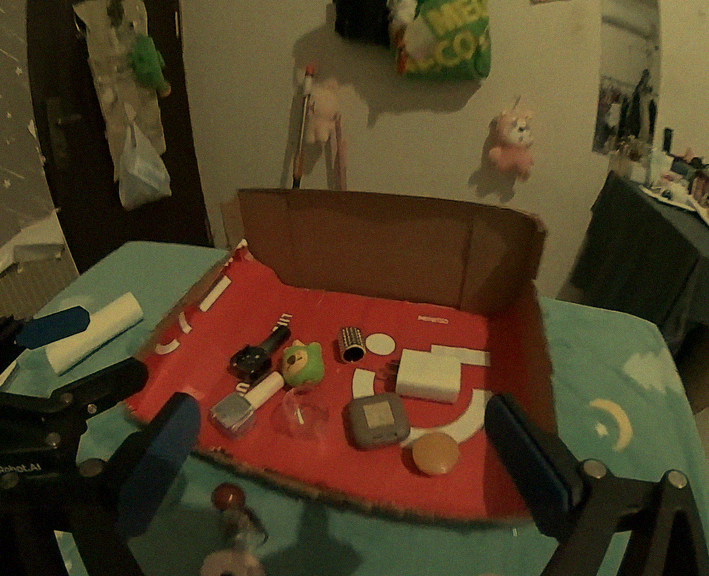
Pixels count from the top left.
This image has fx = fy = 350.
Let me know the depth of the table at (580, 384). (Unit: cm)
31.1 centimetres
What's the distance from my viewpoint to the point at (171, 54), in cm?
111.8 centimetres
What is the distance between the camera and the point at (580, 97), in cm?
93.1 centimetres
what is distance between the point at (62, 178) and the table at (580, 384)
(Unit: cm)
138.3 centimetres
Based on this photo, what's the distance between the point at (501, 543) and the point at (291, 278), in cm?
38.6 centimetres
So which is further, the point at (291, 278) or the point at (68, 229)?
The point at (68, 229)
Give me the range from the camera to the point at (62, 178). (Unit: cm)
79.4 centimetres
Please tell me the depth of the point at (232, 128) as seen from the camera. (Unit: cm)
137.8 centimetres
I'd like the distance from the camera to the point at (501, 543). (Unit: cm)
19.0 centimetres
